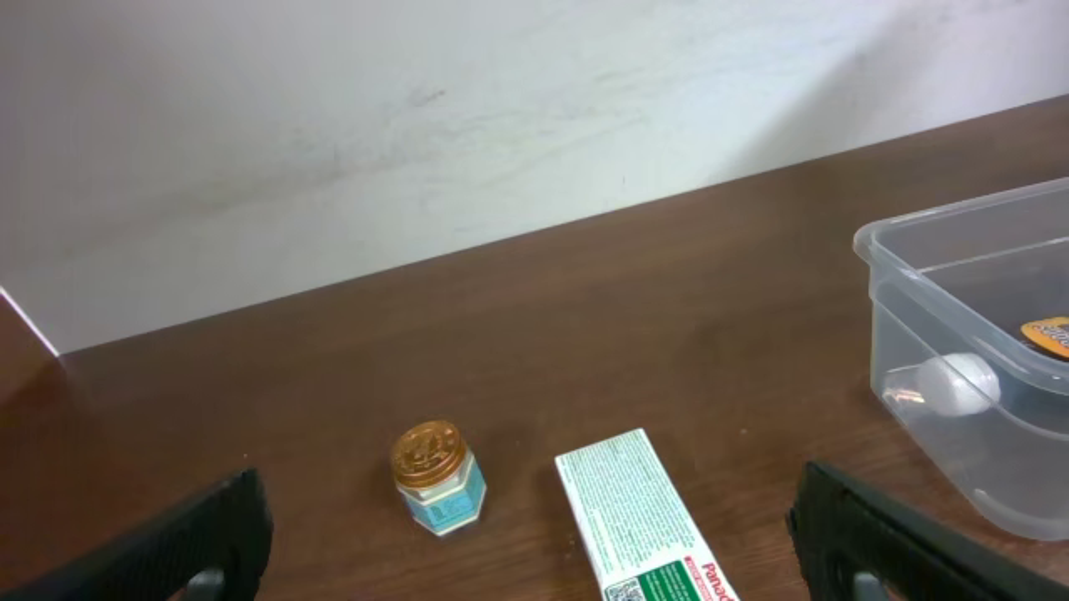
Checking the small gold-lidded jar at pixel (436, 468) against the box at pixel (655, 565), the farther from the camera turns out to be the small gold-lidded jar.
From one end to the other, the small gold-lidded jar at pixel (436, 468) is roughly 5.9 cm.
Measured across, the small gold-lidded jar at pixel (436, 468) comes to 4.0 cm.
